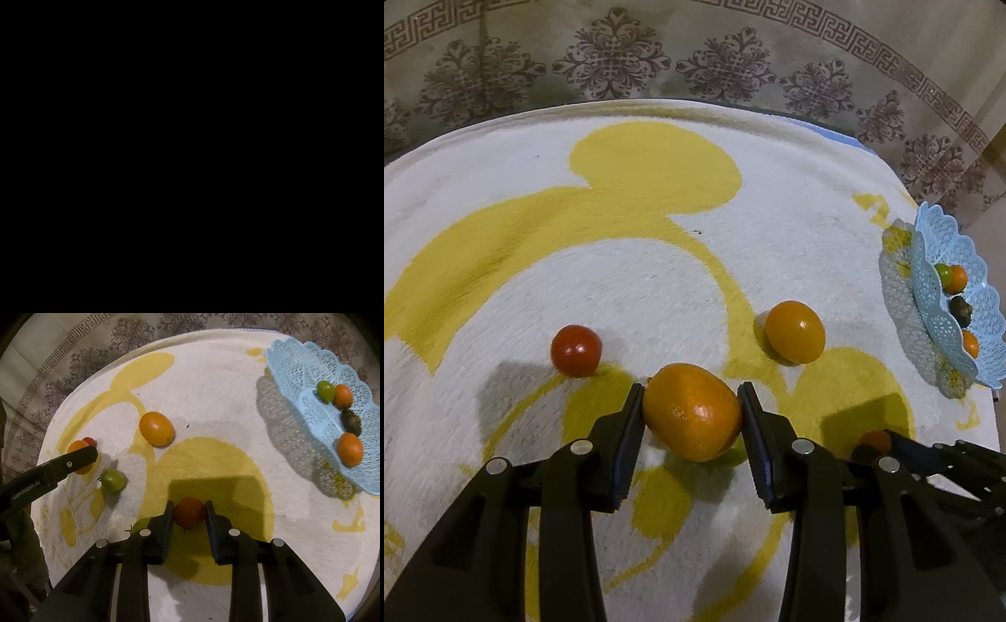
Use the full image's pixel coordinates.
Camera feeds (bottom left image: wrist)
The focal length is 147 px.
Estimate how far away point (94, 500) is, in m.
0.175
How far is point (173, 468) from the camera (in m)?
0.156
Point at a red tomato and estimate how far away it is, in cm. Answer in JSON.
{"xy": [190, 512], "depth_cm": 11.0}
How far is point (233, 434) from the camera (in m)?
0.146
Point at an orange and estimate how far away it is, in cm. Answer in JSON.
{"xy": [77, 445], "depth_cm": 12.5}
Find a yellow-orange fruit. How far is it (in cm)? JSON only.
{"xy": [156, 429], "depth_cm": 14.6}
